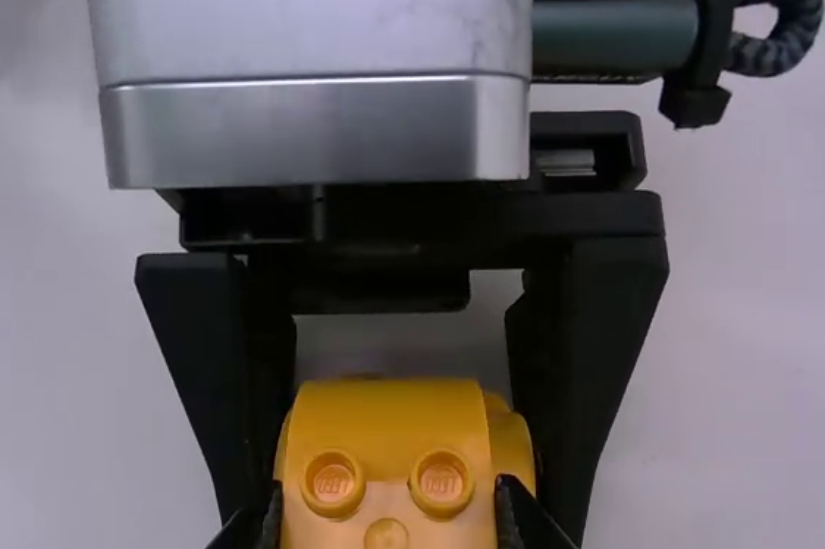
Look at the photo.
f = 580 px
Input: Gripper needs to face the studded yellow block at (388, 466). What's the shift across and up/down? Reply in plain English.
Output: 0.001 metres to the left and 0.008 metres up, then it's aligned.
